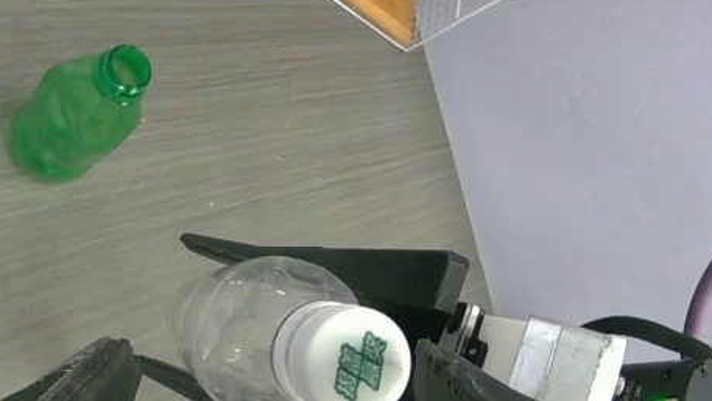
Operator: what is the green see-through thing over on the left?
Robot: bottle
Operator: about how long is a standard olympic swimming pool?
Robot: an olympic swimming pool is 50 metres long.
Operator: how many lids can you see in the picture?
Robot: there is one lid in view.
Operator: How far should the hand move laterally to line up with the green bottle seen at (69,130)?
Robot: 128 millimeters to the left
Operator: Determine the axial distance between the fingertips and the green bottle seen at (69,130).
Robot: about 229 millimeters
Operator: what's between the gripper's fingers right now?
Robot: a clear bottle with a white cap
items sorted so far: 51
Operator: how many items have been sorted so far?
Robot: 51 items
